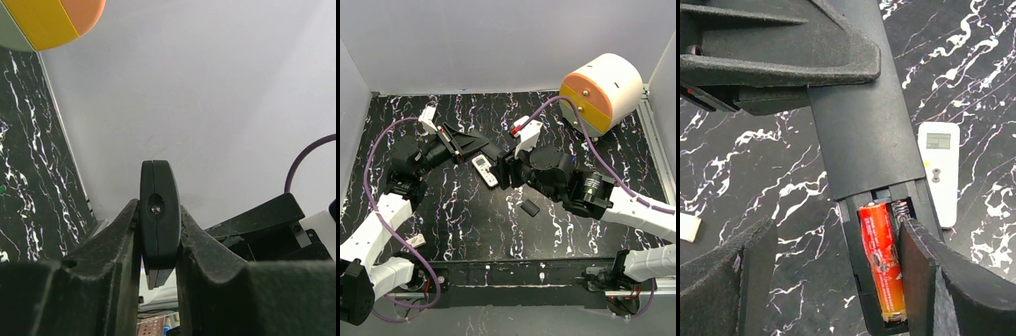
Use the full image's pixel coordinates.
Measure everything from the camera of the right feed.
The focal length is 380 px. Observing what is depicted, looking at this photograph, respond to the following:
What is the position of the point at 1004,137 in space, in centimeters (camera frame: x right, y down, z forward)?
(19.3, -3.8, 46.8)

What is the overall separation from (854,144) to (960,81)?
0.410m

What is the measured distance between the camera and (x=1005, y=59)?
51.5 centimetres

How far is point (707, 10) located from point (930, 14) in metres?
0.490

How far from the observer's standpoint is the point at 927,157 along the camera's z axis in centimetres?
45.0

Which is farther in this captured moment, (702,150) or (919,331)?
(702,150)

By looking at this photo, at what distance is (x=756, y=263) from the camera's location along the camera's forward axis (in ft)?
0.380

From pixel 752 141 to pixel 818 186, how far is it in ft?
0.400

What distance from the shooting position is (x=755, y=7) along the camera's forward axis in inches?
6.08

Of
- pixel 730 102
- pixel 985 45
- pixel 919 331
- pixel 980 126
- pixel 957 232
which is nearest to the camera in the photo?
pixel 919 331

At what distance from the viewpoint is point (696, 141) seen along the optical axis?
547 mm

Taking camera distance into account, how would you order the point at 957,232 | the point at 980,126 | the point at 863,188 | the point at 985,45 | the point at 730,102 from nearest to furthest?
the point at 863,188
the point at 730,102
the point at 957,232
the point at 980,126
the point at 985,45

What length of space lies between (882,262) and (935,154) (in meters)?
0.332

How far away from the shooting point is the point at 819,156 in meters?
0.501

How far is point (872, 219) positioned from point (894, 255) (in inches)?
0.60

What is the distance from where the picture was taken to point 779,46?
15.1 centimetres

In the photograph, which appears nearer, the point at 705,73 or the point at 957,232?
the point at 705,73

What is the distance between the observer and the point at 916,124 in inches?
19.58

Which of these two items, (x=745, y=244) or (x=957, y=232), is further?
(x=957, y=232)

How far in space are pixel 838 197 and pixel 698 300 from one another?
7.8 cm

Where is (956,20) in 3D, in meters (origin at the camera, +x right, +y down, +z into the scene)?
(0.159, -0.215, 0.558)

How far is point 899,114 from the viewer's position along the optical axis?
5.79 inches

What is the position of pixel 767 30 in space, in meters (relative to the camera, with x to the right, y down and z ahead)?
(-0.032, -0.054, 0.153)
